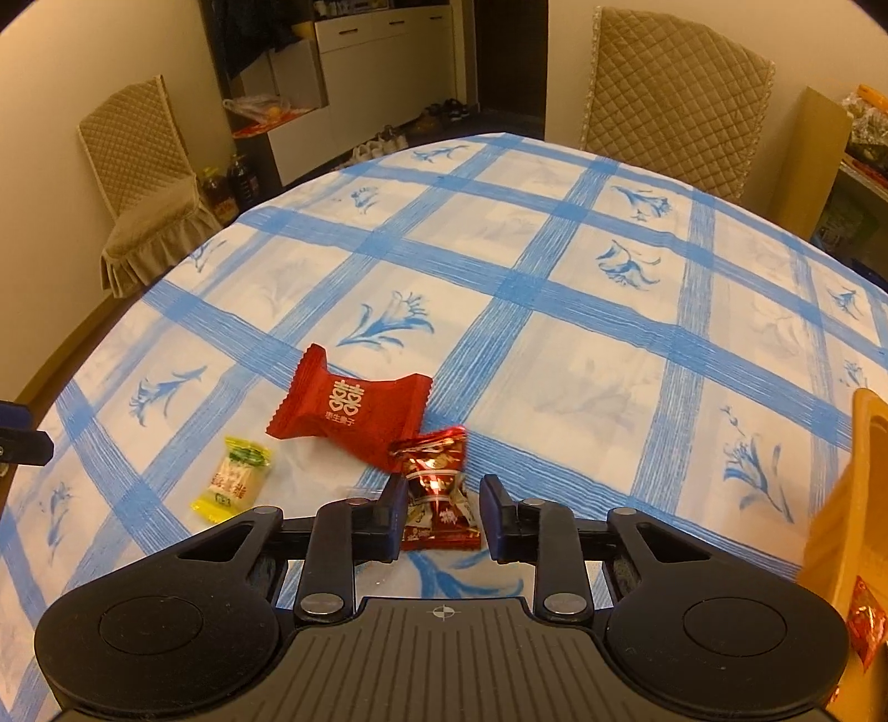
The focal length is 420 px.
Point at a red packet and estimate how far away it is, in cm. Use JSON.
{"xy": [350, 411], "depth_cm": 17.9}
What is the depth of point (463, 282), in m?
0.26
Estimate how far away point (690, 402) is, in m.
0.20
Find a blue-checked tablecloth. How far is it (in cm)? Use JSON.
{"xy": [555, 289], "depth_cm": 25.4}
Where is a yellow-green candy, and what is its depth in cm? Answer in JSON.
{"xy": [236, 481], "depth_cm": 17.5}
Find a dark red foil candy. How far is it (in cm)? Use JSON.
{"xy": [439, 489], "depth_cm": 16.5}
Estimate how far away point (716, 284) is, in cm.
25.5
